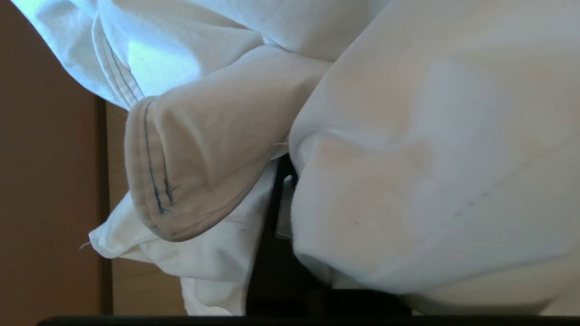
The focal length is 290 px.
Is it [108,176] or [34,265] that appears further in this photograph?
[108,176]

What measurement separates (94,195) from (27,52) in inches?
20.37

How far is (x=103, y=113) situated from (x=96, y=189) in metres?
0.33

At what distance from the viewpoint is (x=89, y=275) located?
965 mm

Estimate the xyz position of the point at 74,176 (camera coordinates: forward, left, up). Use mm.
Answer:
(1000, 748, -41)

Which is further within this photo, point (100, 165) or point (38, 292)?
point (100, 165)

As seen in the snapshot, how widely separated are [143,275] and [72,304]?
0.20m

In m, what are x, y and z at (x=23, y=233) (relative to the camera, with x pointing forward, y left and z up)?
(0.821, 0.757, -0.194)

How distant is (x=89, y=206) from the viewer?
3.369 feet

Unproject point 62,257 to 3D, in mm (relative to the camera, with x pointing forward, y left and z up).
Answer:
(900, 709, -289)

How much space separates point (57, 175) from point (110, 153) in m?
0.23

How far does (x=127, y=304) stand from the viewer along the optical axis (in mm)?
999

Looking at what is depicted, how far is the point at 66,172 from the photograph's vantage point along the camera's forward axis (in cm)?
98.0

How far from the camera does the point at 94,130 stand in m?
1.12

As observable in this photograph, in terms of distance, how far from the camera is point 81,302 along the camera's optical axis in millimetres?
919

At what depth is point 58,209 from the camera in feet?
3.03

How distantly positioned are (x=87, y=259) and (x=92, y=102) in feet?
1.96

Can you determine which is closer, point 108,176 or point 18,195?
point 18,195

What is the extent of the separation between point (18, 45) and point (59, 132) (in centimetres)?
29.4

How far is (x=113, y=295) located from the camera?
1.02 meters

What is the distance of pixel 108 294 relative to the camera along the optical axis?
100.2 cm
